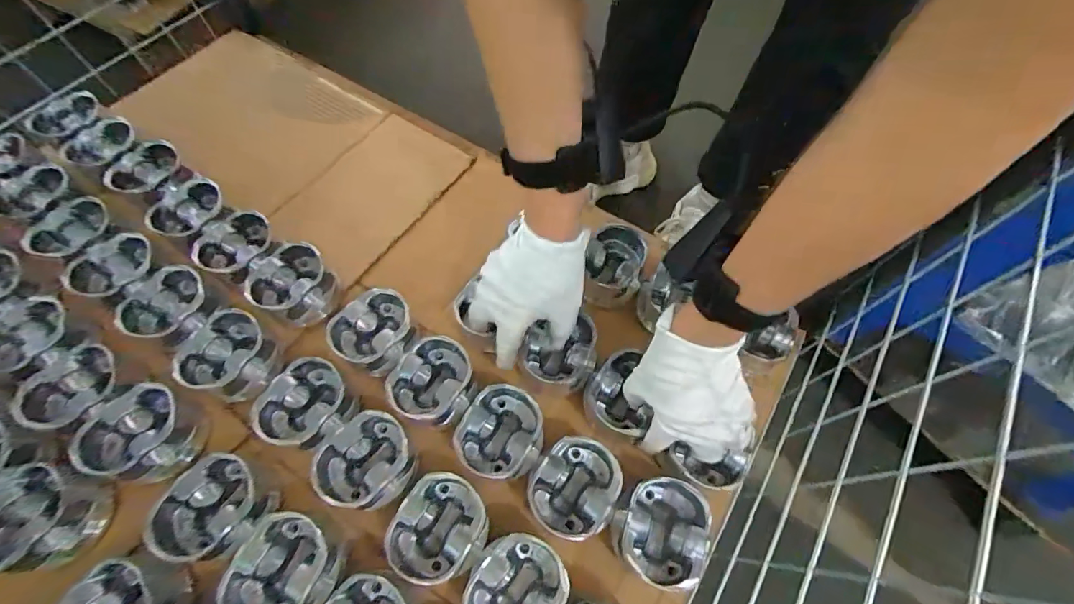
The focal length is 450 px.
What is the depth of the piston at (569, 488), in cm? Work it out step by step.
Edges: (574, 436), (574, 541)
True span ≈ 9.7 cm
Apparent span = 541 - 436 = 105 px
Distance from the camera = focal length * true span / apparent span = 450 * 9.7 / 105 = 41.6 cm
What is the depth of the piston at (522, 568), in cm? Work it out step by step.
Edges: (465, 586), (570, 586)
True span ≈ 8.8 cm
Apparent span = 570 - 465 = 105 px
Distance from the camera = focal length * true span / apparent span = 450 * 8.8 / 105 = 37.7 cm
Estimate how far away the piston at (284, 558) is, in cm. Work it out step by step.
Edges: (222, 575), (339, 575)
True span ≈ 9.6 cm
Apparent span = 339 - 222 = 117 px
Distance from the camera = focal length * true span / apparent span = 450 * 9.6 / 117 = 36.9 cm
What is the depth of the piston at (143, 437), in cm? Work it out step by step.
Edges: (68, 441), (204, 440)
True span ≈ 12.9 cm
Apparent span = sqrt((204 - 68)^2 + (441 - 440)^2) = 136 px
Distance from the camera = focal length * true span / apparent span = 450 * 12.9 / 136 = 42.7 cm
